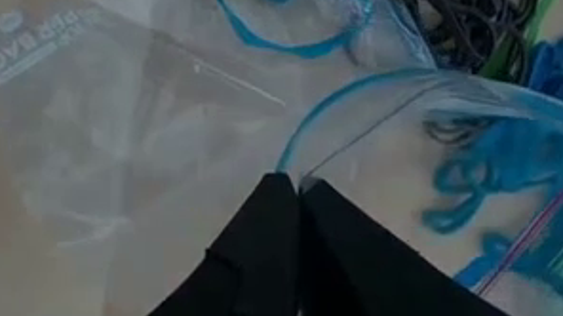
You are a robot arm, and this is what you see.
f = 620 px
The estimated depth of point (200, 227) from the camera is twenty-three centimetres.
The estimated depth of point (421, 158) from the camera is twenty-eight centimetres.
The estimated depth of point (463, 79) from the camera is twenty-seven centimetres.
The estimated depth of point (485, 193) from the camera is twenty-nine centimetres.
The estimated depth of point (215, 21) from the camera is twenty-two centimetres.
The estimated depth of point (19, 307) from the camera is twenty-one centimetres.
Point (282, 136) lies at roughly twenty-four centimetres from the camera.
The real-world distance between point (421, 158) and point (485, 193) is approximately four centimetres.
